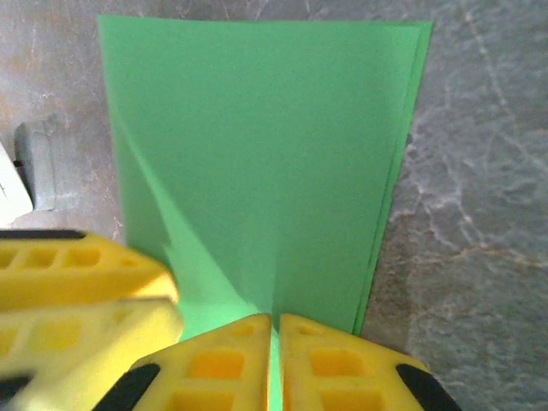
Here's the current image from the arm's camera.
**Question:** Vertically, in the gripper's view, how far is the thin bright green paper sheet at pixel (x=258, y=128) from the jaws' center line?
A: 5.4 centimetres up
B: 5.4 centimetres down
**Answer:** A

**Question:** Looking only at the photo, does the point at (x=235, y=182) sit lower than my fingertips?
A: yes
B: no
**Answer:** B

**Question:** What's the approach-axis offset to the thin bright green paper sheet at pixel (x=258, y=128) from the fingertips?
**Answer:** 1.0 centimetres.

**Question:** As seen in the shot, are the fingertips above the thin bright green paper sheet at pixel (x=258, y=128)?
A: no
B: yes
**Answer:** A

